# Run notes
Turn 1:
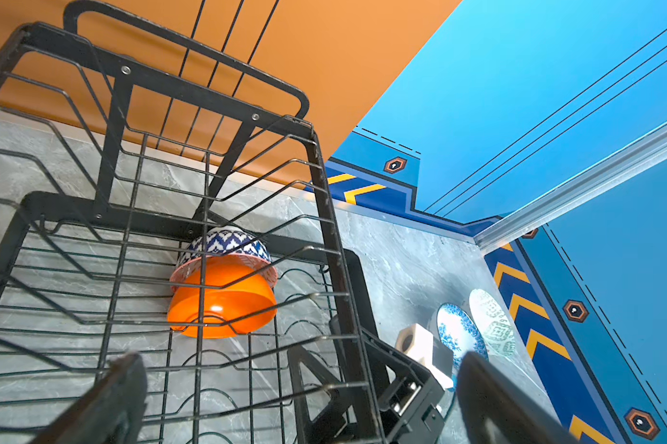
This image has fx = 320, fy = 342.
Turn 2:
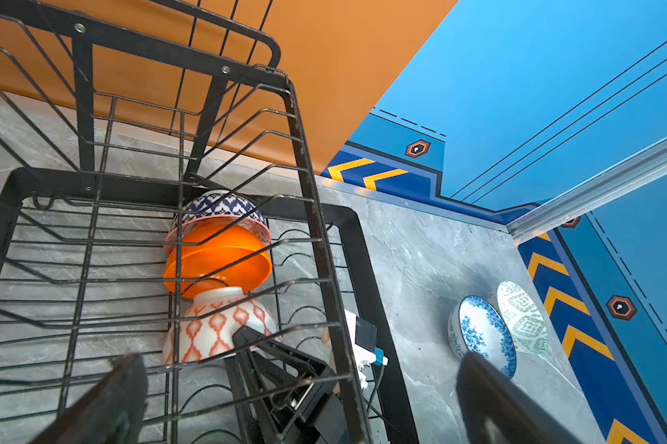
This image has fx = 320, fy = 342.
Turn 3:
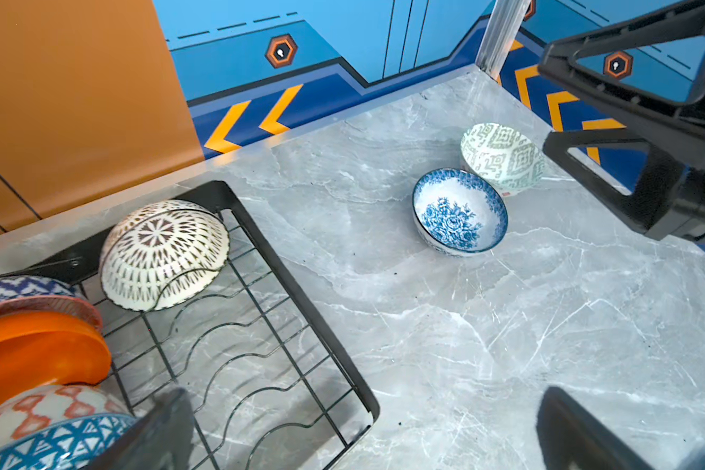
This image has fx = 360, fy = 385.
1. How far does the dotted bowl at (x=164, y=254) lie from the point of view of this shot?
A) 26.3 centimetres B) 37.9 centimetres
B
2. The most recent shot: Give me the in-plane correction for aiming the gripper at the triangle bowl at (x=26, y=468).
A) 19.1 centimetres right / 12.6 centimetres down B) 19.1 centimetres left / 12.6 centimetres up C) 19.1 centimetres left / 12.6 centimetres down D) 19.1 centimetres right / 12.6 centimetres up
C
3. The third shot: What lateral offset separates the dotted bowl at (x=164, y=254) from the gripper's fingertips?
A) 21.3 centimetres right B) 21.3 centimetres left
B
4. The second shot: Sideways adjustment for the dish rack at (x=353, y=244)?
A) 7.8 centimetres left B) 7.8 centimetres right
B
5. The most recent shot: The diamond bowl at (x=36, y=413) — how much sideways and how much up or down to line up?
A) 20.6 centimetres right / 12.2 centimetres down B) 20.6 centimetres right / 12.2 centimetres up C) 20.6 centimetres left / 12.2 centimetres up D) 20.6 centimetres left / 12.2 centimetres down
D
